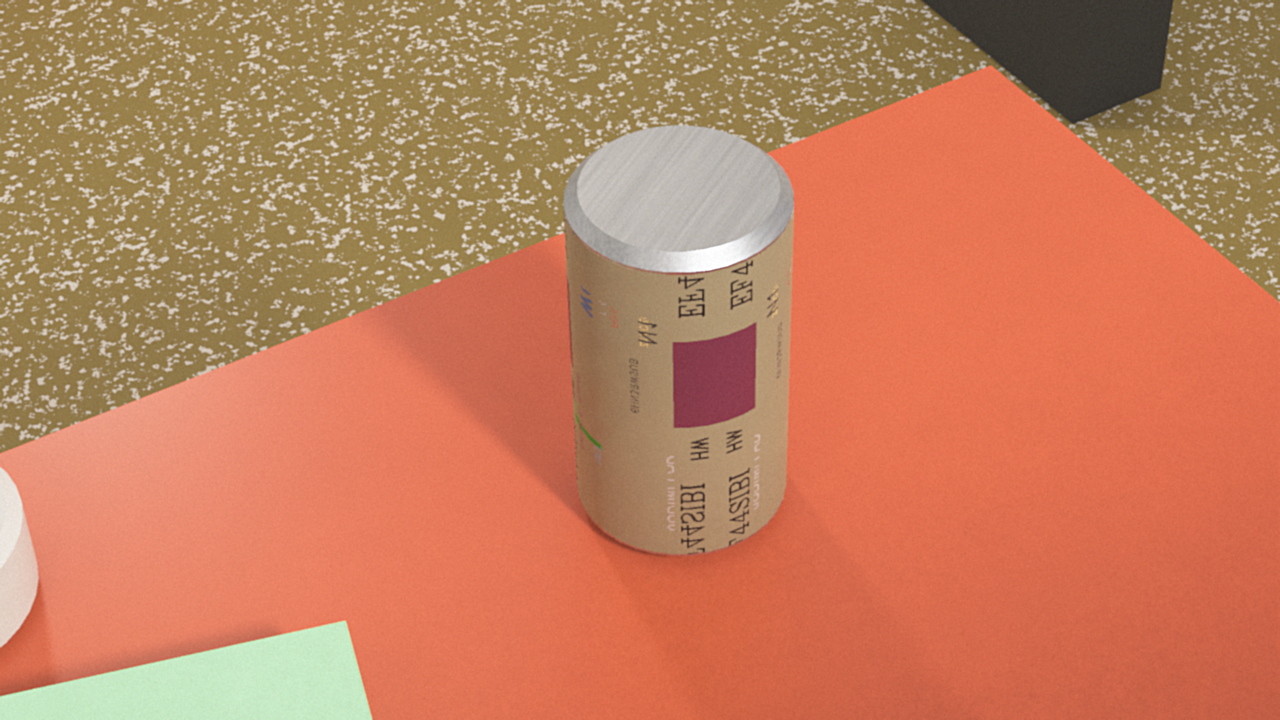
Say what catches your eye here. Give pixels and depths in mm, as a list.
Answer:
- can (680, 337): 728 mm

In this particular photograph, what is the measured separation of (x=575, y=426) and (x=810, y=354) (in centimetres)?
10.9

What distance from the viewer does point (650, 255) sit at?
71.3 centimetres

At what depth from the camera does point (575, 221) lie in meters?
0.727

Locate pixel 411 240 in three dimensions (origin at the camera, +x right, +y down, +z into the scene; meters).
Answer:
(-0.191, -0.100, 2.156)

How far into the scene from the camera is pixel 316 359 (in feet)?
2.835

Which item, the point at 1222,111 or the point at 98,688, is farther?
the point at 1222,111

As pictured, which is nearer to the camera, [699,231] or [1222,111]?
[699,231]

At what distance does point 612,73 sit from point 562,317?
1.469m

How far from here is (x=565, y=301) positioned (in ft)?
2.900

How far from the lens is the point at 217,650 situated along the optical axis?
2.363 ft

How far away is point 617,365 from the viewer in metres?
0.743

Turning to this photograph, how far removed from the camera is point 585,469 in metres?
0.789

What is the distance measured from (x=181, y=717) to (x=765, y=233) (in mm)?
209

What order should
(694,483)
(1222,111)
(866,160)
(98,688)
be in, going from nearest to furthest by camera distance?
(98,688) < (694,483) < (866,160) < (1222,111)

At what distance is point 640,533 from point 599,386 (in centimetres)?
5.6

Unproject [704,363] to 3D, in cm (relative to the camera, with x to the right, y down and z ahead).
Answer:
(1.8, 0.1, 73.6)

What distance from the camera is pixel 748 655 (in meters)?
0.764
